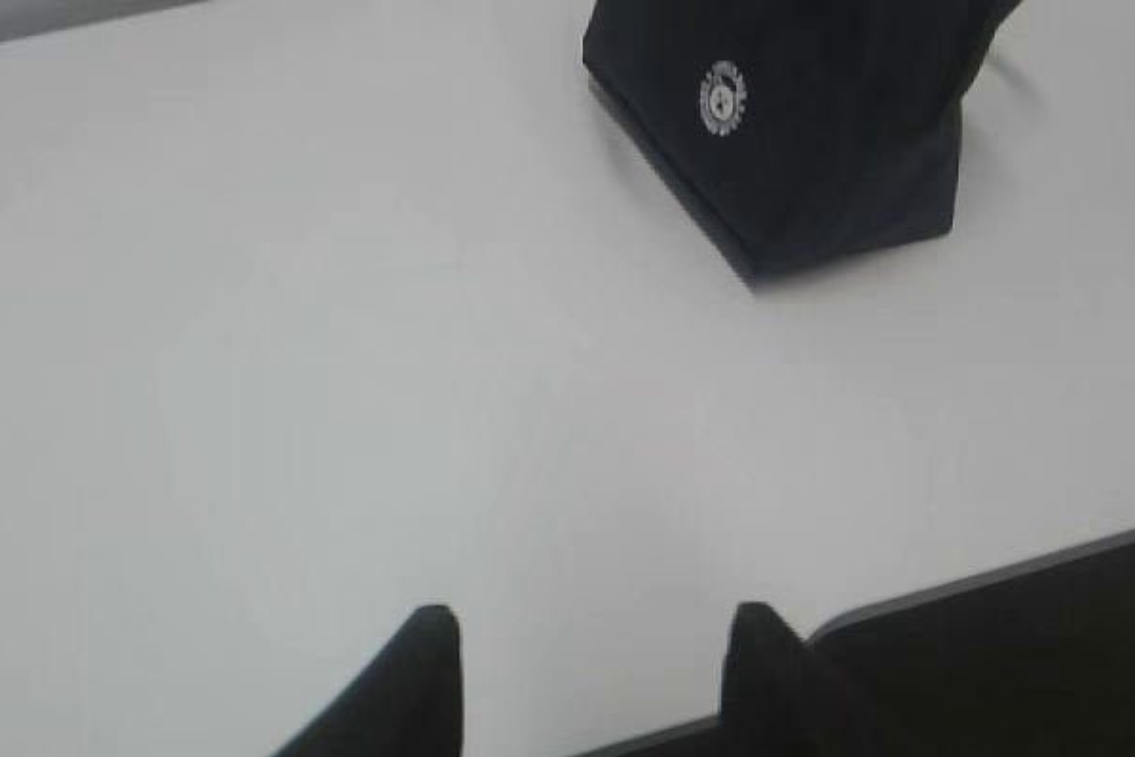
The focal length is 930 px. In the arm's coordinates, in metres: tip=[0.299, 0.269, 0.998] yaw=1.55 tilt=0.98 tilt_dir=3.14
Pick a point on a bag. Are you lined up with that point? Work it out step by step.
Bag: at (798, 122)
Spot straight below the gripper: below the image
Offset right in the image ≈ 0.090 m
Offset up in the image ≈ 0.309 m
Image right, in the arm's axes = (cos(yaw), sin(yaw)) = (cos(1.55), sin(1.55)) = (0.021, 1.000)
Image up, in the arm's axes = (-sin(yaw), cos(yaw)) = (-1.000, 0.021)
Move = offset right · image right + offset up · image up = 0.090 · (0.021, 1.000) + 0.309 · (-1.000, 0.021) = (-0.307, 0.096) m
Target = tip + move = (0.299, 0.269) + (-0.307, 0.096) = (-0.008, 0.365) m
Length of the move = √((-0.307)² + 0.096²) = 0.322 m
Lined up (within 0.02 m)? 0.322 ≥ 0.02, so no
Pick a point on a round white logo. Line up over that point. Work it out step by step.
Round white logo: at (722, 90)
Spot straight below the gripper: below the image
Offset right in the image ≈ 0.062 m
Offset up in the image ≈ 0.352 m
Image right, in the arm's axes = (cos(yaw), sin(yaw)) = (cos(1.55), sin(1.55)) = (0.021, 1.000)
Image up, in the arm's axes = (-sin(yaw), cos(yaw)) = (-1.000, 0.021)
Move = offset right · image right + offset up · image up = 0.062 · (0.021, 1.000) + 0.352 · (-1.000, 0.021) = (-0.351, 0.069) m
Target = tip + move = (0.299, 0.269) + (-0.351, 0.069) = (-0.052, 0.338) m
Length of the move = √((-0.351)² + 0.069²) = 0.358 m
Lined up before moving (within 0.02 m)? 0.358 ≥ 0.02, so no
